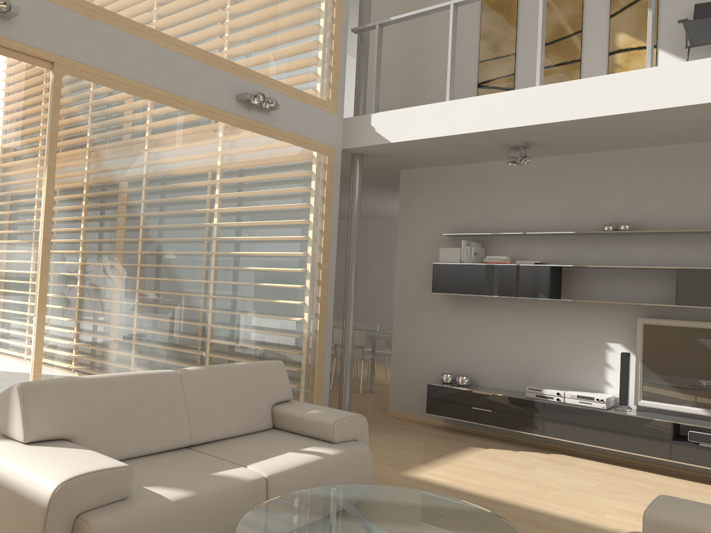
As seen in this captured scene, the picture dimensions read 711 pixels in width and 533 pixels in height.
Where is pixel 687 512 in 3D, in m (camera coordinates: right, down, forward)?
(1.27, 0.94, 2.36)

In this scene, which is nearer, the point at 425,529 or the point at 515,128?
the point at 425,529

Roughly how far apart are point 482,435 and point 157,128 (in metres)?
4.06

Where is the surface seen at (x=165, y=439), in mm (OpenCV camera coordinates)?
(-1026, 936, 3326)

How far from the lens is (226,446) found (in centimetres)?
352

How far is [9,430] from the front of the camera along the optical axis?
289 centimetres

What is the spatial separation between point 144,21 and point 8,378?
250 centimetres

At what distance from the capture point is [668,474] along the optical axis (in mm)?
4952

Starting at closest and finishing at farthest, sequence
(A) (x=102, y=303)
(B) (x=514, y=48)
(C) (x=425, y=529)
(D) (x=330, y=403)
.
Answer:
(C) (x=425, y=529) → (A) (x=102, y=303) → (B) (x=514, y=48) → (D) (x=330, y=403)

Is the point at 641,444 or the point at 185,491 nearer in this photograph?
the point at 185,491

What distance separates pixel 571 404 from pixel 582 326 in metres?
0.72

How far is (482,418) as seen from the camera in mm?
5750

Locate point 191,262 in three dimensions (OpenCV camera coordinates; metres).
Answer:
(-1.22, -0.03, 4.59)

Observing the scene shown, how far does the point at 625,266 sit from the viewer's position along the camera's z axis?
506 cm

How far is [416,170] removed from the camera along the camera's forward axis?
6.71 metres

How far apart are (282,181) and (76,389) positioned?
2743mm

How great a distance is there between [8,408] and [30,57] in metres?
2.08

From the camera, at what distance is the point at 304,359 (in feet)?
18.3

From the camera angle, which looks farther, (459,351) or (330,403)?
(330,403)

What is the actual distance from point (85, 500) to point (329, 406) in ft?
15.4

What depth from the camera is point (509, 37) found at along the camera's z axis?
612 centimetres

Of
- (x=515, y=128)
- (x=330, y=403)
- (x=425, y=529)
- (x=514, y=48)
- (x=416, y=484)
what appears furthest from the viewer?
(x=330, y=403)

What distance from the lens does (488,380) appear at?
19.9 ft
